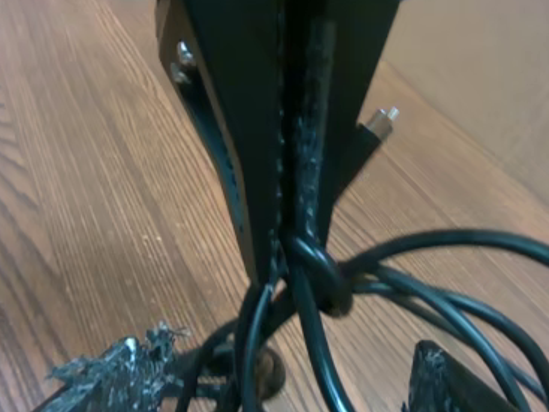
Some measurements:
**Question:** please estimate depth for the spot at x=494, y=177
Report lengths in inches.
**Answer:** 24 in

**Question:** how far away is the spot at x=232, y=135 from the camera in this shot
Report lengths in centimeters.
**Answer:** 11 cm

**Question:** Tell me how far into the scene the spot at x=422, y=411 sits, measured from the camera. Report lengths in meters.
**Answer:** 0.09 m

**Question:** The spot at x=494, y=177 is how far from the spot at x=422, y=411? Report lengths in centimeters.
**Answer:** 57 cm

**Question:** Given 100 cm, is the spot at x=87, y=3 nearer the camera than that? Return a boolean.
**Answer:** True

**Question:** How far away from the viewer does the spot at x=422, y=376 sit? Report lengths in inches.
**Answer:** 3 in

